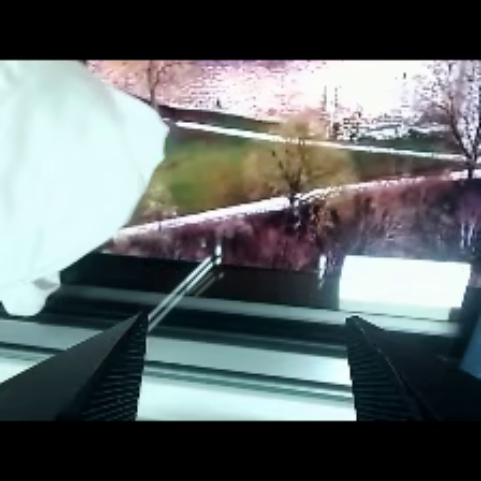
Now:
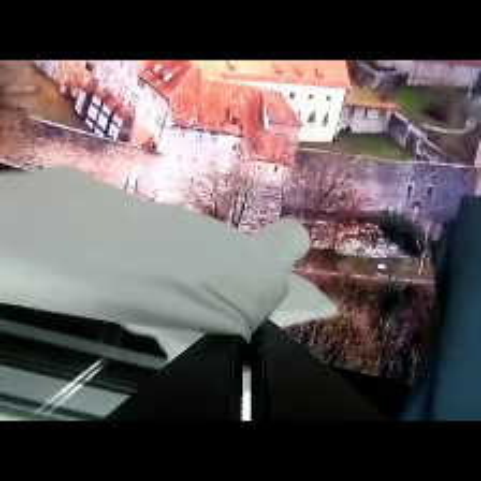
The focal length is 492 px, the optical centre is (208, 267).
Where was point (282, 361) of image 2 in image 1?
on the gripper
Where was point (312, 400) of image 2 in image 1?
on the gripper
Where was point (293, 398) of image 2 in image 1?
on the gripper
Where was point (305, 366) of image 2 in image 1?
on the gripper
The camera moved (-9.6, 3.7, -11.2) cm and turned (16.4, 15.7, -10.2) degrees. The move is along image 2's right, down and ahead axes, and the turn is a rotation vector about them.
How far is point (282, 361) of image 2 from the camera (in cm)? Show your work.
In image 1: it moves with the camera, so can't triangulate
Depth ≈ 13.4 cm
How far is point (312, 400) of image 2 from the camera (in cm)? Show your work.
In image 1: it moves with the camera, so can't triangulate
Depth ≈ 11.0 cm
